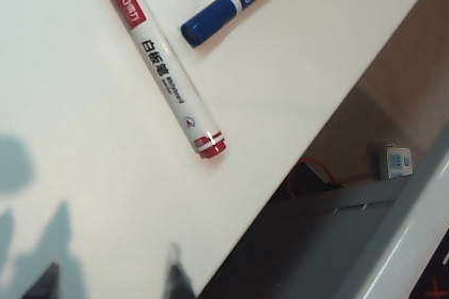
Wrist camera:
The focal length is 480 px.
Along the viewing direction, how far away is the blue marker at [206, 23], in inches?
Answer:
10.6 inches
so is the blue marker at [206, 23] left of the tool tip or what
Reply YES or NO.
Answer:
NO
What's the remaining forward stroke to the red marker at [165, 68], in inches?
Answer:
6.6 inches
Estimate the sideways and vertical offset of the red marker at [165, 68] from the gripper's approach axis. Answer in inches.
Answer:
right by 0.4 inches and down by 1.4 inches
